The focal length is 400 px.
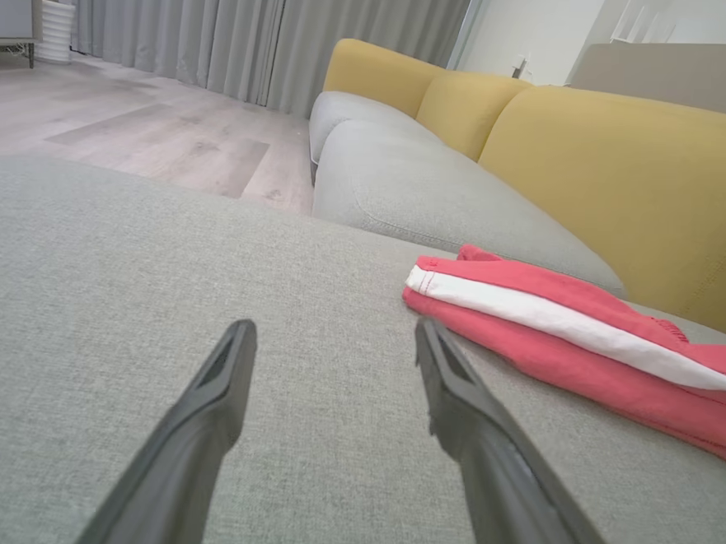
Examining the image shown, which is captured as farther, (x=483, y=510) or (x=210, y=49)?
(x=210, y=49)

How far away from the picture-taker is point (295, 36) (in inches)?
129.23

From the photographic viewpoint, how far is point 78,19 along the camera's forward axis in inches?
119.36

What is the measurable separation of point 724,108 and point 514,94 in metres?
0.70

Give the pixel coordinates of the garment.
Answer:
[548,355]

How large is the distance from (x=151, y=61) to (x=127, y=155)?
90.58 inches

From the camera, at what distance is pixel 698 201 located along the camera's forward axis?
0.76m

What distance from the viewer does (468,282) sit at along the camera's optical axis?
1.001 feet

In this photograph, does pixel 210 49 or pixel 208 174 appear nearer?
pixel 208 174

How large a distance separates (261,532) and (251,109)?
11.284 feet

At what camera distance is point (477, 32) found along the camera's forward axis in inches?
119.87

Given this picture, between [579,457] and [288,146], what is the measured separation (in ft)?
7.93

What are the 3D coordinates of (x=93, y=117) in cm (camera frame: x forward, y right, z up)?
(176.1, -121.8, 70.5)

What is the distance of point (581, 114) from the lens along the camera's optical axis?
1167 mm

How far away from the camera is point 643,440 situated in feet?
0.85

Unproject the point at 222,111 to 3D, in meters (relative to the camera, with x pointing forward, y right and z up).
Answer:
(2.733, -0.949, 1.089)

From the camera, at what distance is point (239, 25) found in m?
3.20

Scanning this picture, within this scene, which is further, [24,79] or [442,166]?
[24,79]
